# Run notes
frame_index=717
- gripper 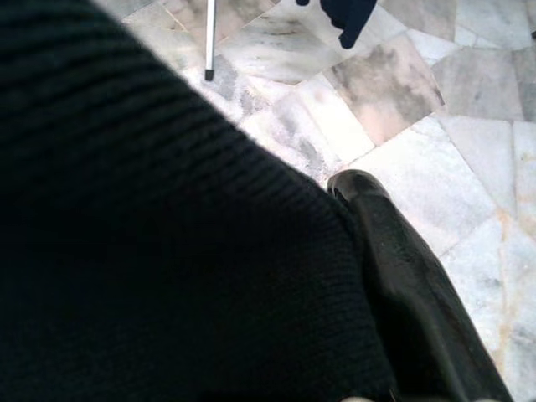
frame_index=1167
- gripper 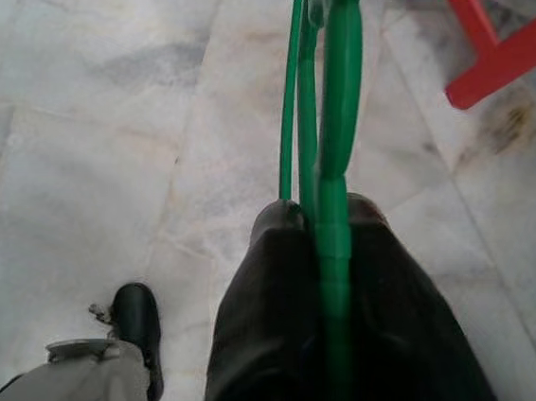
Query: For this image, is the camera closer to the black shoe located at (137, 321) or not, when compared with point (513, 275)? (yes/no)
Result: yes
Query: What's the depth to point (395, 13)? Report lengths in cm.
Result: 78.4
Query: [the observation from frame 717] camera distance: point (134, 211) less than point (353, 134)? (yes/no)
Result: yes
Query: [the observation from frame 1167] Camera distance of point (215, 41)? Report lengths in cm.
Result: 68.3
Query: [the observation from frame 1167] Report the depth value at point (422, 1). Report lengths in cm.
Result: 80.5
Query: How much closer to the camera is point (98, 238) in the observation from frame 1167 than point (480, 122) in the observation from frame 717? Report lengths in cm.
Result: 37.0
